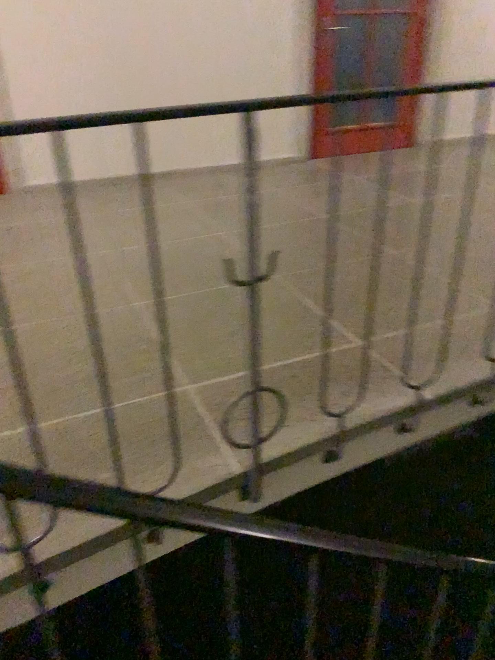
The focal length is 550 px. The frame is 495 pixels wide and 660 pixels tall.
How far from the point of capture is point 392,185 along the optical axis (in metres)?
3.85

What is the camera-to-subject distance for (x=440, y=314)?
2.18m

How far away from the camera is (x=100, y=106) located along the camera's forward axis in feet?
12.4

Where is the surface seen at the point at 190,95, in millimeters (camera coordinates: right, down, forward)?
(-406, -1658, 3984)

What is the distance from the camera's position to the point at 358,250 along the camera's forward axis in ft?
9.36

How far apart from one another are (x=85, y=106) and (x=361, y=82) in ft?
6.95

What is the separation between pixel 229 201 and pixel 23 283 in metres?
1.45

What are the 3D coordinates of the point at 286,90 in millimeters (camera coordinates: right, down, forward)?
(300, -1754, 4121)

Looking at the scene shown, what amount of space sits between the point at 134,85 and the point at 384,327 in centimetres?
273

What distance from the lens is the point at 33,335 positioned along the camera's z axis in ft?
7.14

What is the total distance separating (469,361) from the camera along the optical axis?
1882 mm

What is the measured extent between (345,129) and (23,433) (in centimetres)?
380

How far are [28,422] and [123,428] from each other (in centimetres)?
33

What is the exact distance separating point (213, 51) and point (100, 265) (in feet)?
7.06

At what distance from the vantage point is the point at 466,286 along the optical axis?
241cm

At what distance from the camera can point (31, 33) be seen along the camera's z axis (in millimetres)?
3543

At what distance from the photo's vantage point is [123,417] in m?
1.63

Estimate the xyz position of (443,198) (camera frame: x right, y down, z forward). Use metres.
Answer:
(1.28, -0.81, 3.55)
